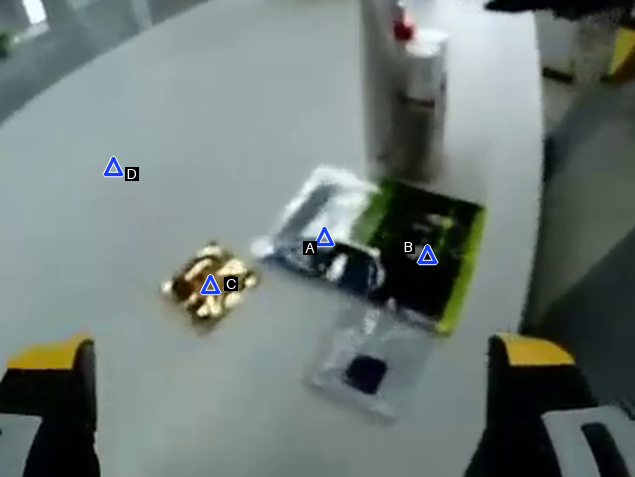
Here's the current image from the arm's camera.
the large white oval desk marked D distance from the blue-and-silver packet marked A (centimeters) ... 30.2
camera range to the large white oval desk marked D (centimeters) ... 42.4
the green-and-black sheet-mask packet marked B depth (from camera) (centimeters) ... 23.9
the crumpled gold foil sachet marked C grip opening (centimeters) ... 5.8
